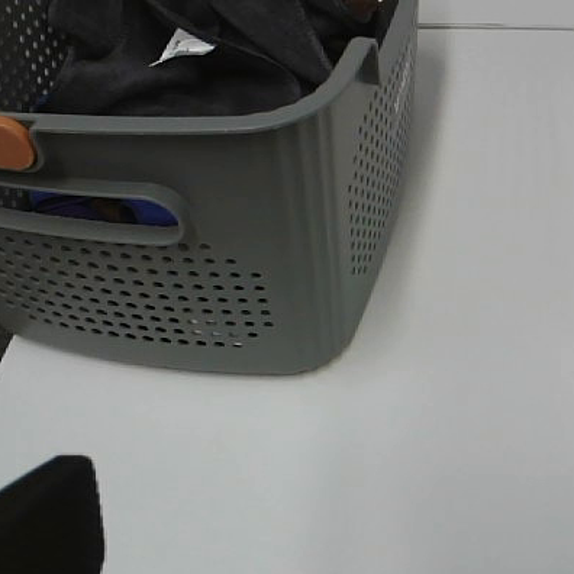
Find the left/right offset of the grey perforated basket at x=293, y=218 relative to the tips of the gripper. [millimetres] 38 millimetres to the left
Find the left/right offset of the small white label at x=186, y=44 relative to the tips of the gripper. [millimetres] 119 millimetres to the left
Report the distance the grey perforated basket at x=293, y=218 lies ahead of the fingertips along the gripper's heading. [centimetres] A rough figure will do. 22 centimetres
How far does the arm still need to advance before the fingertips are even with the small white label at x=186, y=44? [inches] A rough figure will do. 15 inches
